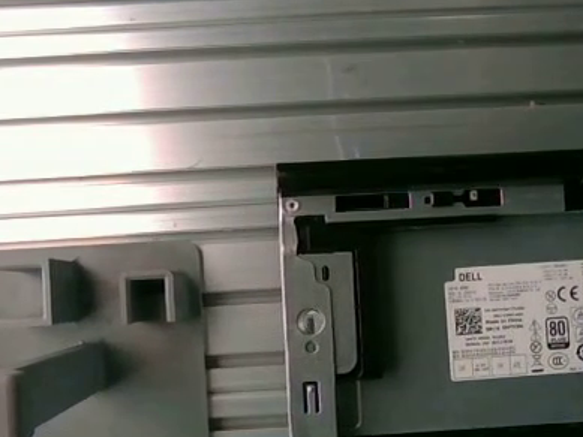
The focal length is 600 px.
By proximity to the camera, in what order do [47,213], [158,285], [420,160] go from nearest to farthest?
1. [420,160]
2. [158,285]
3. [47,213]

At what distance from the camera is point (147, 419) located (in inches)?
14.29

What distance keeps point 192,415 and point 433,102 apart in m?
0.253

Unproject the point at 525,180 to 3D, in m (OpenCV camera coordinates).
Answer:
(0.085, -0.014, 0.215)

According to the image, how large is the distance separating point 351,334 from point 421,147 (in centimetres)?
21.0

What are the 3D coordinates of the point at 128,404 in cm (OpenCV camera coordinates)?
(-10.2, 11.7, 36.4)

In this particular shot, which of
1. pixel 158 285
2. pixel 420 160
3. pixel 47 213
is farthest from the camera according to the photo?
pixel 47 213

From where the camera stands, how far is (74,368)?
31.8cm

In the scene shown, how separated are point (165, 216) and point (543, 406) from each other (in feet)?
0.823

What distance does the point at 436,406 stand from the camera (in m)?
0.217

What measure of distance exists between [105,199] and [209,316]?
0.328 feet

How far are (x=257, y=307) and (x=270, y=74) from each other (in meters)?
0.151

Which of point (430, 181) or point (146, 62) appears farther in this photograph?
point (146, 62)

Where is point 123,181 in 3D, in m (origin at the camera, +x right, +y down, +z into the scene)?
(-0.107, -0.023, 0.384)

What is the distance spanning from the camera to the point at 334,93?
39.2 centimetres

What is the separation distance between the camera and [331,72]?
0.393 m

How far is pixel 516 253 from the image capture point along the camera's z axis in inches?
8.79

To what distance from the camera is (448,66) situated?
395 millimetres

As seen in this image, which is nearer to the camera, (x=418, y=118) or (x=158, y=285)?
(x=158, y=285)

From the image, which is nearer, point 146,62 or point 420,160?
point 420,160

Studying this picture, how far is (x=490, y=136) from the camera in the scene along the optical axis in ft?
1.278

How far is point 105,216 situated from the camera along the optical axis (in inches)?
15.03

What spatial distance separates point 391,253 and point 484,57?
22.8 centimetres
